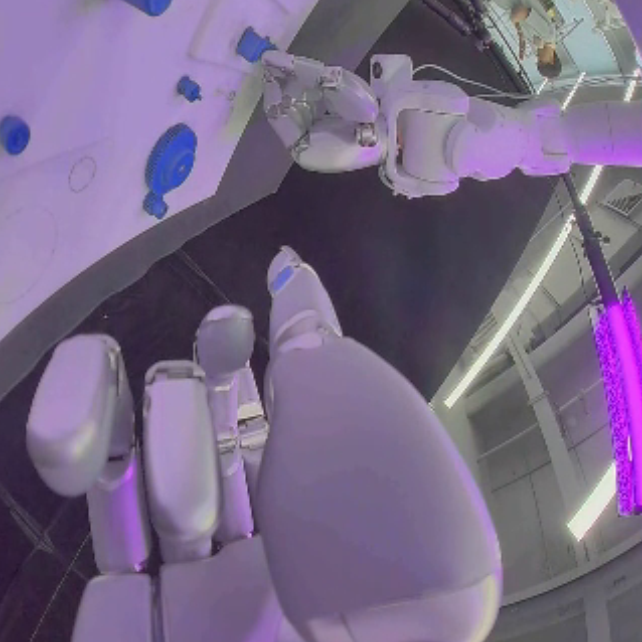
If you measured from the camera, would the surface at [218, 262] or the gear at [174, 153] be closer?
The gear at [174, 153], I think.
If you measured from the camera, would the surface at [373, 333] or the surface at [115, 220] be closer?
The surface at [115, 220], I think.
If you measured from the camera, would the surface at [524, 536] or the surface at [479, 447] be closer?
The surface at [524, 536], I think.
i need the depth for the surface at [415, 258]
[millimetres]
About 1146 mm from the camera.
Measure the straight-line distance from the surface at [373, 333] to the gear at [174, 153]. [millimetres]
It comes to 1073 mm.
